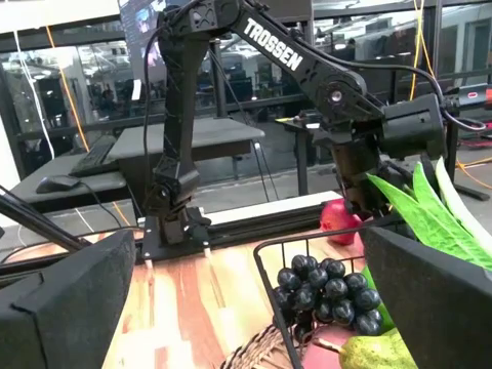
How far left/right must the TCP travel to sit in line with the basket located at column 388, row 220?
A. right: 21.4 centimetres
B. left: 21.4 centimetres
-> A
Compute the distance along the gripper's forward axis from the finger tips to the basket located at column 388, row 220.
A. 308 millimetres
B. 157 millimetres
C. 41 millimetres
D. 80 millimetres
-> A
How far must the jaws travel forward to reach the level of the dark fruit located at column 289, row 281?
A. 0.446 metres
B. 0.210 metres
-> B
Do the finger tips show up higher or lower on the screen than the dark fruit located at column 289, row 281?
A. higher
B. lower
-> A
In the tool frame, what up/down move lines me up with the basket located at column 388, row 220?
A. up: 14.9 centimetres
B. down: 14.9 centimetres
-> B
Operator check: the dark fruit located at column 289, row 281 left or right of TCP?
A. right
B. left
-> A
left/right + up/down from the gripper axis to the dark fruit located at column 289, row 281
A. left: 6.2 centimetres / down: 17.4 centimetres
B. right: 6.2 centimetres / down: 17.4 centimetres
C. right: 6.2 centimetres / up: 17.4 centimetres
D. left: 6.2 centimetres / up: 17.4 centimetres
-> B
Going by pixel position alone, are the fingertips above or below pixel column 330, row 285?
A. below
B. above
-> B
